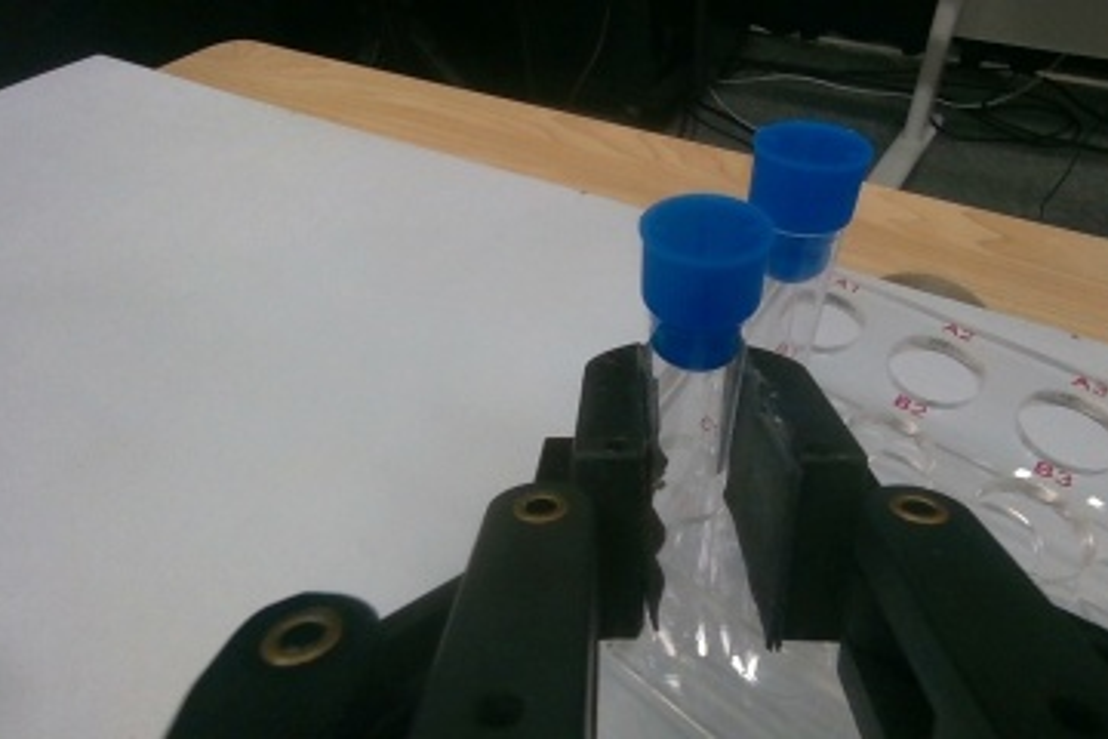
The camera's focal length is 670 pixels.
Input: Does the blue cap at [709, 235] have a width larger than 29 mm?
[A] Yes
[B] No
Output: [B] No
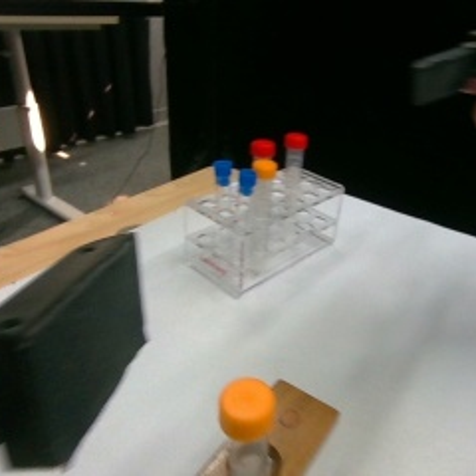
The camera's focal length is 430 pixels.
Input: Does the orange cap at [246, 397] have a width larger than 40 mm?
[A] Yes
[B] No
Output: [B] No
